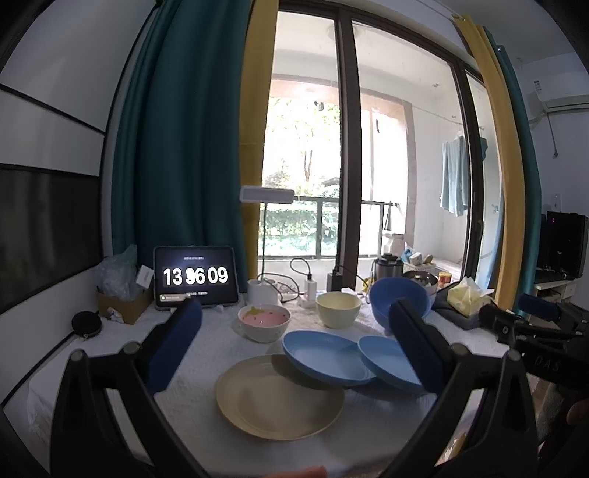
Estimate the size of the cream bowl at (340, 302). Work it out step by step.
True span ≈ 10.2 cm
Edge pixels: (317, 310), (359, 310)
Span in pixels = 359 - 317 = 42 px
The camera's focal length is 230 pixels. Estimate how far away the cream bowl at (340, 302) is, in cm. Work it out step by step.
Depth = focal length · true span / span in pixels = 230 · 10.2 / 42 = 55.9 cm
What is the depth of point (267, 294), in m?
0.64
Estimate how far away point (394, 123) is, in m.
2.20
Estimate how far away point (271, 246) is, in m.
2.27
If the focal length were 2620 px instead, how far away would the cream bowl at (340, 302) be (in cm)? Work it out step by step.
Depth = focal length · true span / span in pixels = 2620 · 10.2 / 42 = 636.3 cm
